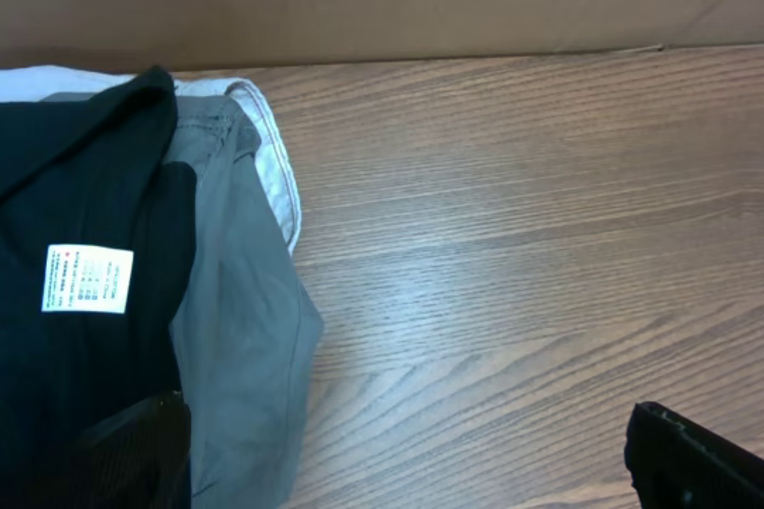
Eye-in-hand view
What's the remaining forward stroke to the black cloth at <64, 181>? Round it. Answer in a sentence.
The black cloth at <64, 181> lies ahead of the gripper tips, along the gripper axis, by 12 cm.

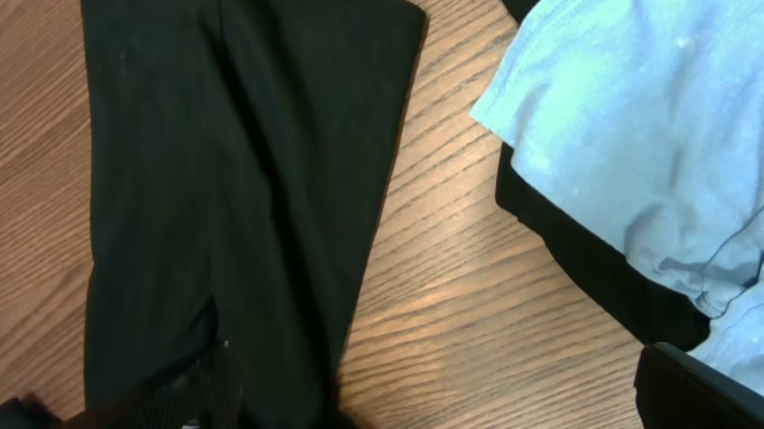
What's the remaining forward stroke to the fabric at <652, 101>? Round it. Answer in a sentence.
The fabric at <652, 101> lies ahead of the gripper tips, along the gripper axis, by 14 cm.

